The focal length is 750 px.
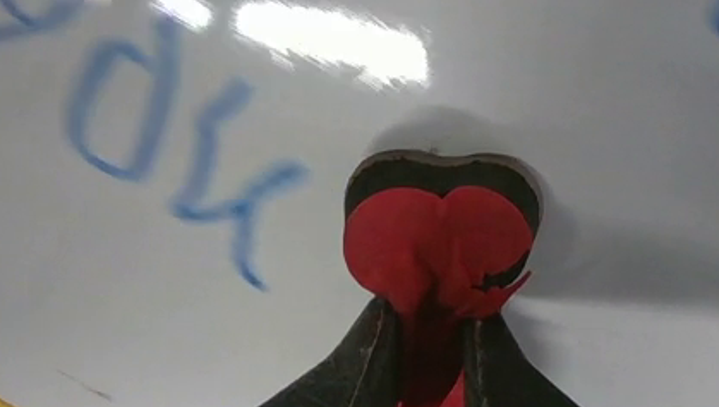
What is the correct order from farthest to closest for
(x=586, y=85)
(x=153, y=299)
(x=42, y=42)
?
(x=153, y=299) > (x=42, y=42) > (x=586, y=85)

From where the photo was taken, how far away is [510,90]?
135 millimetres

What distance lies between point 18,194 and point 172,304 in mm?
41

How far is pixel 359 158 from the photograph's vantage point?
0.493 feet

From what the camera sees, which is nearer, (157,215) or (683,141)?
(683,141)

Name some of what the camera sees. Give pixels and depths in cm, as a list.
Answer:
- red heart-shaped eraser (440, 236): 12.9 cm

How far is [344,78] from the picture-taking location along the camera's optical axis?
0.142m

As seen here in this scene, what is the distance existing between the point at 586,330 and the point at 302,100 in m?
0.078

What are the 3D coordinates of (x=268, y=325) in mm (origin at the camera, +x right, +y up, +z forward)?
(-21, -29, 180)

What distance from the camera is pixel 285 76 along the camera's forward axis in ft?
0.477

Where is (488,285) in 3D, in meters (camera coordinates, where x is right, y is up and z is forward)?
(0.023, -0.015, 0.132)

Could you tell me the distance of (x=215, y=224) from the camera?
0.168 metres

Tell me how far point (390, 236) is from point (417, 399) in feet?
0.108

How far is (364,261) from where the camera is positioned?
134 mm

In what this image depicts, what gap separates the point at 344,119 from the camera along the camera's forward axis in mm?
147

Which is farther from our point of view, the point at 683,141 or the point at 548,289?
the point at 548,289

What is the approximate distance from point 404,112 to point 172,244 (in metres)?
0.065

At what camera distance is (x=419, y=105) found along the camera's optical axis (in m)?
0.141
